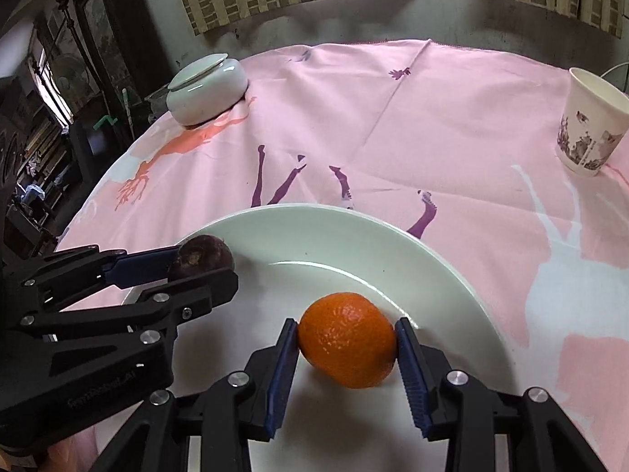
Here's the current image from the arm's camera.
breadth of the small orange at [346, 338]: 43 mm
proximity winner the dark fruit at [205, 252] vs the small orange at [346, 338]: the small orange
